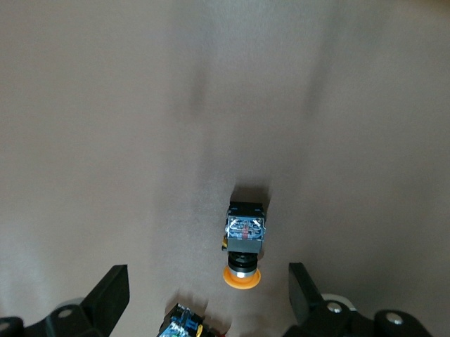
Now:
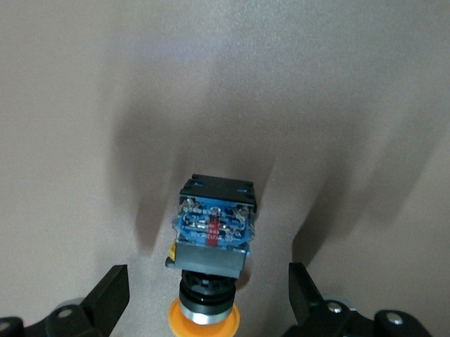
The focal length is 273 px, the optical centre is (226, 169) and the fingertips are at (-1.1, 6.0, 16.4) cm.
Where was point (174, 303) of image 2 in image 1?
[225, 268]
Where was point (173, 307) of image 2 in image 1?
[225, 270]
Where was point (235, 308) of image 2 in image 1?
[257, 269]
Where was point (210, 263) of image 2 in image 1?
[244, 247]
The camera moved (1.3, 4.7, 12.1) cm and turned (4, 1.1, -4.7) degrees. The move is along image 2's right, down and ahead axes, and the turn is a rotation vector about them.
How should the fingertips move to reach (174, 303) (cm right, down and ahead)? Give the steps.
Same point in image 1: (225, 268)
Lens distortion: small
With the camera's turn undone = (225, 268) rotated by (-4, -1.1, 4.7) degrees = (211, 290)
Parallax in x = 211 - 174 = 37 px
Pixels from centre = 211 - 226 = -15 px
Depth = (focal length · move right - pixels from centre · move ahead) / parallax = (273 · 1.3 - (-15) · 12.1) / 37 = (354.9 - (-181.5)) / 37 = 536.4 / 37 = 14.5 cm
Right of the camera = (x - centre x) · depth / focal length = (174 - 226) · 14.5 / 273 = -2.8 cm
Down from the camera = (y - centre y) · depth / focal length = (303 - 169) · 14.5 / 273 = 7.1 cm
Offset = (right, down, depth) - fingertips = (-2.8, 7.1, 14.5) - (-1.1, 6.0, 16.4) = (-1.7, 1.1, -1.9) cm
Would closing now pinch that exact spot? yes
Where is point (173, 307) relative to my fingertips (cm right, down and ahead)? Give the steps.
Same point in image 1: (225, 270)
Lens distortion: small
With the camera's turn undone = (225, 270) rotated by (-4, -1.1, 4.7) degrees = (210, 292)
Parallax in x = 210 - 173 = 37 px
Pixels from centre = 210 - 226 = -16 px
Depth = (focal length · move right - pixels from centre · move ahead) / parallax = (273 · 1.3 - (-16) · 12.1) / 37 = (354.9 - (-193.6)) / 37 = 548.5 / 37 = 14.8 cm
Right of the camera = (x - centre x) · depth / focal length = (173 - 226) · 14.8 / 273 = -2.9 cm
Down from the camera = (y - centre y) · depth / focal length = (307 - 169) · 14.8 / 273 = 7.5 cm
Offset = (right, down, depth) - fingertips = (-2.9, 7.5, 14.8) - (-1.1, 6.0, 16.4) = (-1.8, 1.5, -1.6) cm
Would closing now pinch that exact spot? maybe
